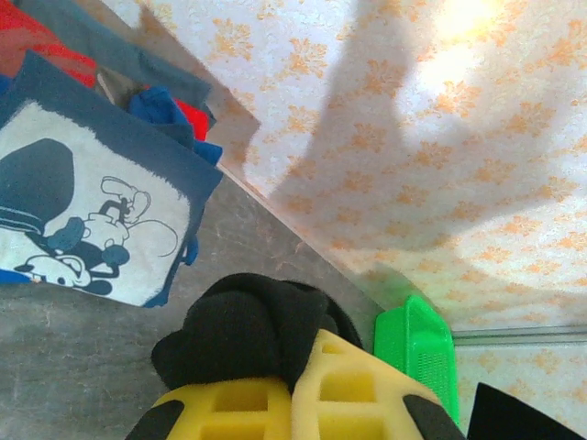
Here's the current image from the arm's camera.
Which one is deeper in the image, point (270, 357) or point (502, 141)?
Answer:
point (502, 141)
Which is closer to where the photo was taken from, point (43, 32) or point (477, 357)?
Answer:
point (43, 32)
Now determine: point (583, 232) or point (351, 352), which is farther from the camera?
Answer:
point (583, 232)
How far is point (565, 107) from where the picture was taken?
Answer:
41.8 cm
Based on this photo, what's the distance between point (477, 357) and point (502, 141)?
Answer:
67.7 cm
